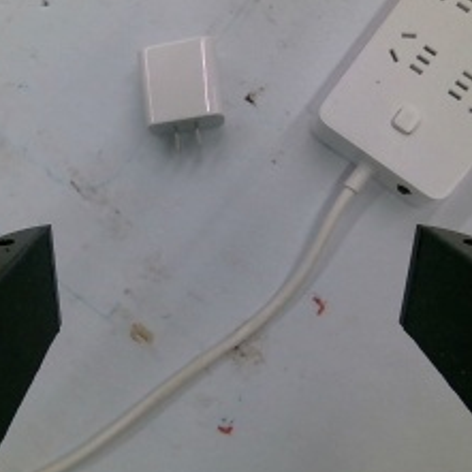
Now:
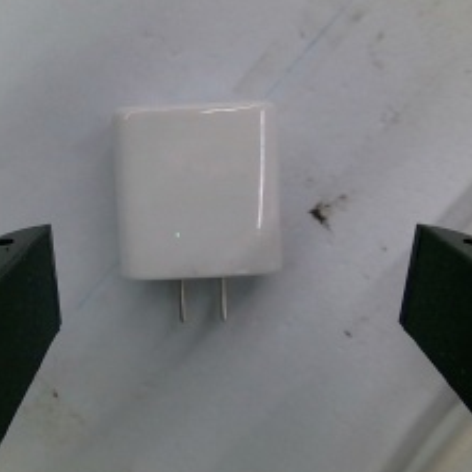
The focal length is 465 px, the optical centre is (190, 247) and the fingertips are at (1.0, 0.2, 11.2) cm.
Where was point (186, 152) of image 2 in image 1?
[170, 63]
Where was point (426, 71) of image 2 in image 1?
[297, 20]
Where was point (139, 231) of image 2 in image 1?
[152, 100]
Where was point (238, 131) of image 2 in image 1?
[192, 50]
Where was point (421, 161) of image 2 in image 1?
[301, 65]
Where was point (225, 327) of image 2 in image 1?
[205, 164]
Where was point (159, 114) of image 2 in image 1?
[158, 48]
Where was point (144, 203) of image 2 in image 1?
[153, 88]
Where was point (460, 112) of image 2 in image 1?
[318, 37]
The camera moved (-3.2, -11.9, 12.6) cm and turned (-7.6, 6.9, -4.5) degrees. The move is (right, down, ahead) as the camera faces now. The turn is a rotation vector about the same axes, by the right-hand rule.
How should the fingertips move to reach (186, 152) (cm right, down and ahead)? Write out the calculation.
Same point in image 1: (170, 63)
Lens distortion: small
Without the rotation = (170, 63) rotated by (7.6, -6.9, 4.5) degrees = (128, -19)
Disparity in y = -19 - 152 = -171 px
Pixels from centre = -19 - 247 = -266 px
Depth = (focal length * move down - pixels from centre * move ahead) / disparity = (465 * (-11.9) - (-266) * 12.6) / (-171) = (-5533.5 - (-3351.6)) / (-171) = -2181.9 / (-171) = 12.8 cm
Right of the camera = (x - centre x) * depth / focal length = (186 - 190) * 12.8 / 465 = -0.1 cm
Down from the camera = (y - centre y) * depth / focal length = (152 - 247) * 12.8 / 465 = -2.6 cm
From the fingertips = (right, down, depth) - fingertips = (-0.1, -2.6, 12.8) - (1.0, 0.2, 11.2) = (-1.1, -2.8, 1.6) cm
Would closing now pinch that exact spot? no
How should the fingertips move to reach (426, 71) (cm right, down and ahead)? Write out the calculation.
Same point in image 1: (297, 20)
Lens distortion: small
Without the rotation = (297, 20) rotated by (7.6, -6.9, 4.5) degrees = (266, -48)
Disparity in x = 266 - 426 = -160 px
Pixels from centre = 266 - 190 = 76 px
Depth = (focal length * move right - pixels from centre * move ahead) / disparity = (465 * (-3.2) - 76 * 12.6) / (-160) = (-1488 - 957.6) / (-160) = -2445.6 / (-160) = 15.3 cm
Right of the camera = (x - centre x) * depth / focal length = (426 - 190) * 15.3 / 465 = 7.8 cm
Down from the camera = (y - centre y) * depth / focal length = (71 - 247) * 15.3 / 465 = -5.8 cm
From the fingertips = (right, down, depth) - fingertips = (7.8, -5.8, 15.3) - (1.0, 0.2, 11.2) = (6.8, -6.0, 4.1) cm
Would closing now pinch that exact spot? no
